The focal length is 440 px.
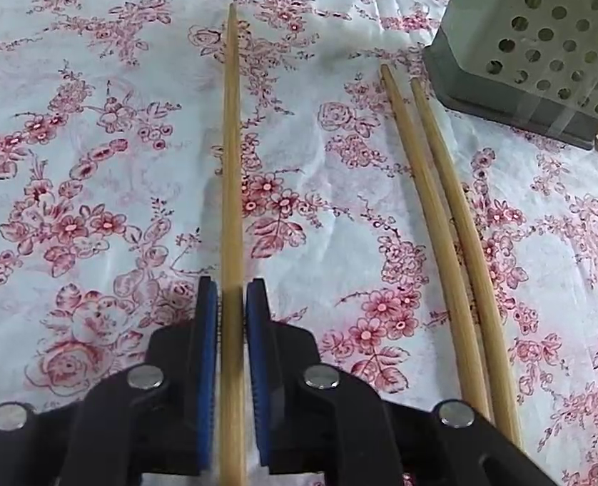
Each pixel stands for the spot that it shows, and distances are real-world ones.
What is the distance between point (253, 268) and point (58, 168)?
0.257ft

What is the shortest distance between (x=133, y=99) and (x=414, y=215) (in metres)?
0.12

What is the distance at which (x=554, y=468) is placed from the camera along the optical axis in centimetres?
12.4

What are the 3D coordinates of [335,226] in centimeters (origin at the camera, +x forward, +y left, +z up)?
(15.5, -1.3, 0.6)

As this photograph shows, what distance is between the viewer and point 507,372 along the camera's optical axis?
138 mm

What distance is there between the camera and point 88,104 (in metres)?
0.16

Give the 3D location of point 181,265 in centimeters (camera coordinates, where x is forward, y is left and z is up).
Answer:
(13.2, 3.6, -0.7)

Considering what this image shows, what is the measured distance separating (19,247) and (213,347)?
78mm

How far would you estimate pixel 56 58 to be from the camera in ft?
0.55

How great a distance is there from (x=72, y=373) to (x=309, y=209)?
0.313 feet

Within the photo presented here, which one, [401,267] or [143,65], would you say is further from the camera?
[143,65]

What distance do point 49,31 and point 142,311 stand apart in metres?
0.16

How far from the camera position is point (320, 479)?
0.11 meters

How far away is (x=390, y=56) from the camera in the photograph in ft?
0.75

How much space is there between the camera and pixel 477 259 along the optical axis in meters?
0.16

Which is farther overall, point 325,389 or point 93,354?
point 93,354

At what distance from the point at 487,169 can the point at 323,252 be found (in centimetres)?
10.2

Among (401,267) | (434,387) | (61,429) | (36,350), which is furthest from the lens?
(401,267)

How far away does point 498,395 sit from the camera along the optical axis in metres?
0.13

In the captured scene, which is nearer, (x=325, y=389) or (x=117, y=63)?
(x=325, y=389)

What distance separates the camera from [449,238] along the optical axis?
0.536 feet

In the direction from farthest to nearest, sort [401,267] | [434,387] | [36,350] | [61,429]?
[401,267] > [434,387] > [36,350] > [61,429]

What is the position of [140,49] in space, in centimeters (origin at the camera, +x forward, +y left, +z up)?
(18.3, 7.3, 9.1)
